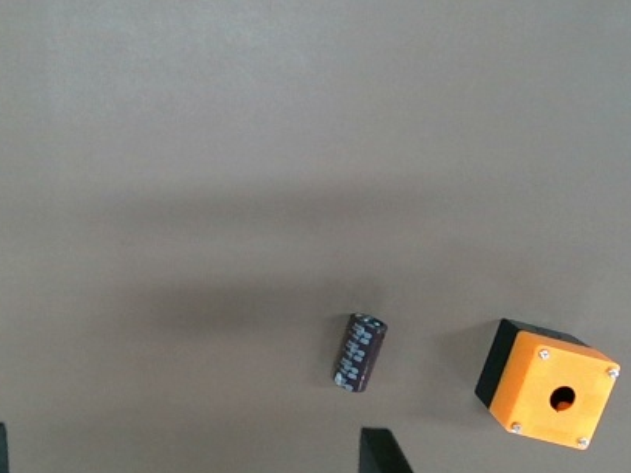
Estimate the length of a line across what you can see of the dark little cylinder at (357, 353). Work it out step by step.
True span ≈ 6.5 cm
Opposite edges: (346, 389), (370, 317)
Span in pixels = sqrt((370 - 346)^2 + (389 - 317)^2) = 76 px
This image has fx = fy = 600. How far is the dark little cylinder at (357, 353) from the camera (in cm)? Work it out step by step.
Distance = focal length * true span / span in pixels = 600 * 6.5 / 76 = 51.3 cm
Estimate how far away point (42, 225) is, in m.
0.506
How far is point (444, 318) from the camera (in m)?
0.526
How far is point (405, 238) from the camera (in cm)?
51.2
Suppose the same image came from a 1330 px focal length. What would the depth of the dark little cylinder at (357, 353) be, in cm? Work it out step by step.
Distance = focal length * true span / span in pixels = 1330 * 6.5 / 76 = 113.8 cm
